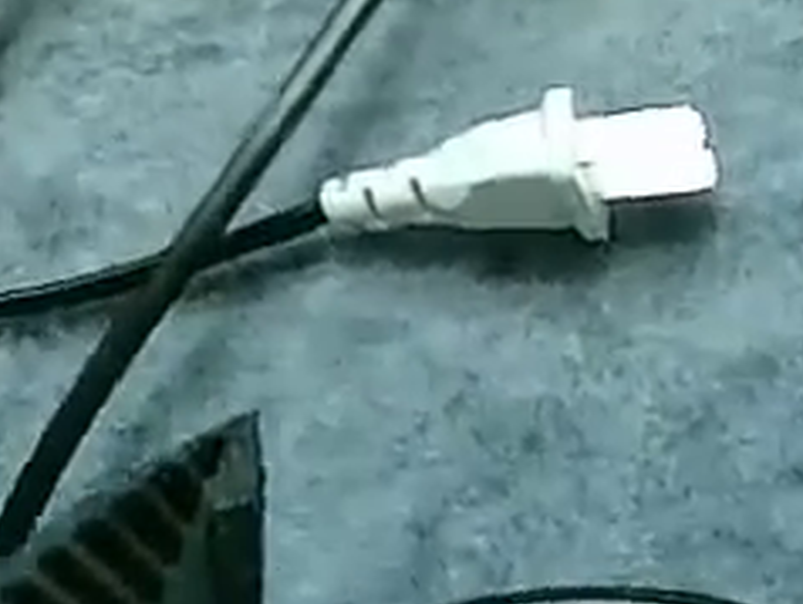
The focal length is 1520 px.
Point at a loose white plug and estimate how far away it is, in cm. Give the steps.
Location: (538, 167)
Edge pixels: (397, 160), (717, 169)
Span in pixels = √((717 - 397)² + (169 - 160)²) = 320 px
Actual span ≈ 4.4 cm
Depth = focal length · actual span / span in pixels = 1520 · 4.4 / 320 = 20.9 cm
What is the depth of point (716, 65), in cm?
22.1
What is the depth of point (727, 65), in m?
0.220
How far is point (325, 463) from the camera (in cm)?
22.1
